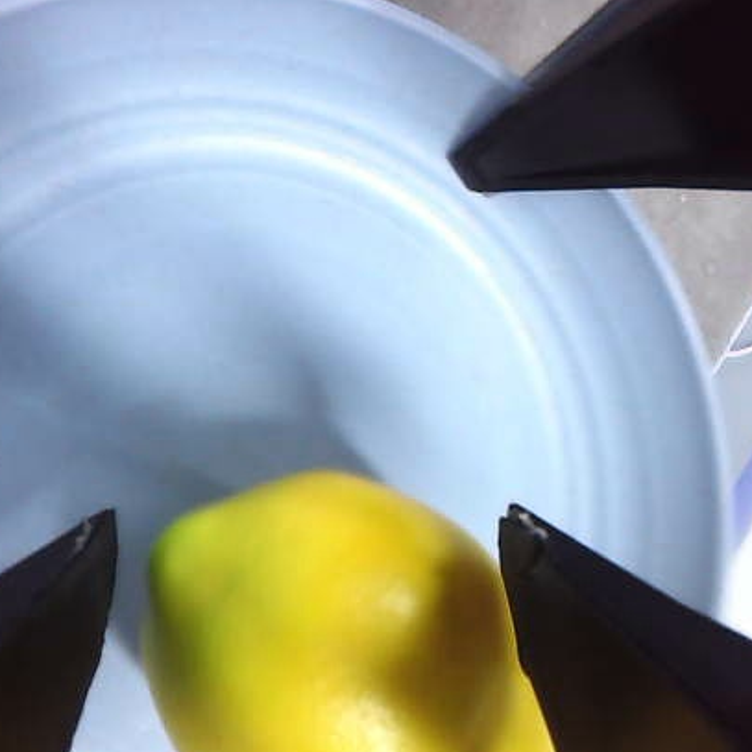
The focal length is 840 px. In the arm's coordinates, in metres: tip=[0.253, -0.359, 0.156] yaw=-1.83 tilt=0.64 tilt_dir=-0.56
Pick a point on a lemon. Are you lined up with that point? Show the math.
Lemon: pixel (344, 653)
Going straight down, the gripper lands at: (311, 536)
Offset right in the picture ≈ 0.003 m
Offset up in the picture ≈ -0.017 m
Picture right, in the arm's axes = (cos(yaw), sin(yaw)) = (cos(-1.83), sin(-1.83)) = (-0.256, -0.967)
Picture up, in the arm's axes = (-sin(yaw), cos(yaw)) = (0.967, -0.256)
Move = offset right * picture right + offset up * picture up = 0.003 * (-0.256, -0.967) + (-0.017) * (0.967, -0.256) = (-0.017, 0.001) m
New position = tip + move = (0.253, -0.359) + (-0.017, 0.001) = (0.236, -0.358) m
Length of the move = sqrt((-0.017)^2 + 0.001^2) = 0.017 m
Lined up (within 0.02 m)? 0.017 < 0.02, so yes
